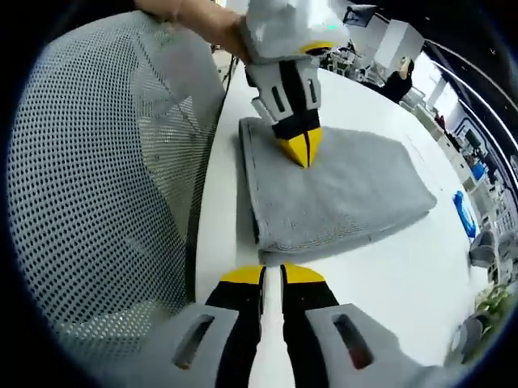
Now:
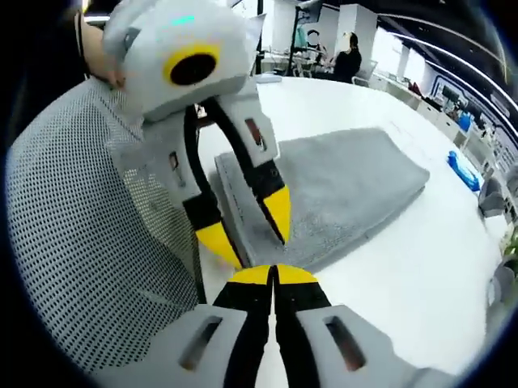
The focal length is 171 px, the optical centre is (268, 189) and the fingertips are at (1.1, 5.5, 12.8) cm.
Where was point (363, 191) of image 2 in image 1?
[375, 196]
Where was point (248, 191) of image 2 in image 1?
[269, 161]
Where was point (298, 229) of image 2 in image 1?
[311, 209]
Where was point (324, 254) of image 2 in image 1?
[332, 241]
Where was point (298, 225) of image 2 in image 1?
[311, 205]
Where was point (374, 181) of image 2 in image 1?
[386, 190]
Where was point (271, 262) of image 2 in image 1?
[278, 237]
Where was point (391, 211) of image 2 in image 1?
[395, 223]
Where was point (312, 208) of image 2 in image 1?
[327, 194]
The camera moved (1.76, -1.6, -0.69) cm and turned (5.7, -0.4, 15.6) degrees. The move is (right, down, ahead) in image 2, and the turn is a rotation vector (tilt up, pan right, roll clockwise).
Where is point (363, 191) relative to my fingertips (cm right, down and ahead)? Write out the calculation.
Same point in image 1: (375, 196)
Lens distortion: too large to triangulate
Estimated depth ≈ 20.5 cm
Right of the camera ≈ 12.7 cm
Down from the camera ≈ 0.4 cm
Offset = (right, down, depth) - fingertips = (12.7, 0.4, 20.5) - (1.1, 5.5, 12.8) = (11.6, -5.1, 7.7) cm
Between the fingers? no
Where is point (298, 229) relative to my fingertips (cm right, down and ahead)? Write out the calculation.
Same point in image 1: (311, 209)
Lens distortion: small
With the camera's turn undone = (311, 209) rotated by (-5.7, 0.4, -15.6) degrees = (319, 214)
Parallax in x = 319 - 298 = 21 px
Pixels from centre = 319 - 268 = 51 px
Depth = (focal length × move right - pixels from centre × move ahead) / parallax = (171 × 1.76 - 51 × (-0.69)) / 21 = (300.96 - (-35.19)) / 21 = 336.15 / 21 = 16.0 cm
Right of the camera ≈ 2.9 cm
Down from the camera ≈ 3.9 cm
Offset = (right, down, depth) - fingertips = (2.9, 3.9, 16.0) - (1.1, 5.5, 12.8) = (1.8, -1.6, 3.2) cm
Between the fingers? no
